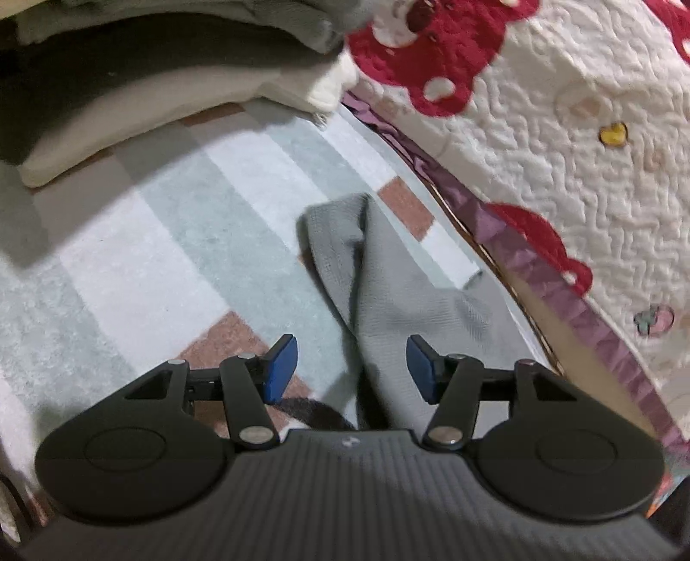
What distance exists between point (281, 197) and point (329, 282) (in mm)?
80

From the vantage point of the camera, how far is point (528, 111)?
0.308 meters

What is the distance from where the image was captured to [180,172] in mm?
198

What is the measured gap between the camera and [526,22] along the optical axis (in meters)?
0.247

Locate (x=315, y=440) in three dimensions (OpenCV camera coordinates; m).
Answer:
(-0.007, 0.036, 0.060)

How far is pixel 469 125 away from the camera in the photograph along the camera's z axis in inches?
13.86

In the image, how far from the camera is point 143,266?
15.7cm

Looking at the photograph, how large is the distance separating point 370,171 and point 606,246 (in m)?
0.328

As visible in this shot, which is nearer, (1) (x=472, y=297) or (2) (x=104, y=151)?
(2) (x=104, y=151)

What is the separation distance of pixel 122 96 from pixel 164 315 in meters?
0.137

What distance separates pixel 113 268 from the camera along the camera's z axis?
0.144 meters

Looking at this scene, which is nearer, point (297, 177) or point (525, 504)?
point (525, 504)

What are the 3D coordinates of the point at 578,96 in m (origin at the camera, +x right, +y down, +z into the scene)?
(0.271, -0.201, 0.263)

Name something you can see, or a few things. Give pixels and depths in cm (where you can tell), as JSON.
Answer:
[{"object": "dark cable", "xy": [315, 410]}, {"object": "checked rug", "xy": [173, 259], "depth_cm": 17.0}, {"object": "grey knit garment", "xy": [388, 276]}]

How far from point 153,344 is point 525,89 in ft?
1.406

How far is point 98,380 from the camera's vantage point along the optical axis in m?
0.115

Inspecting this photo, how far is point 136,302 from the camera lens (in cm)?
14.6

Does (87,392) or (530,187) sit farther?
(530,187)
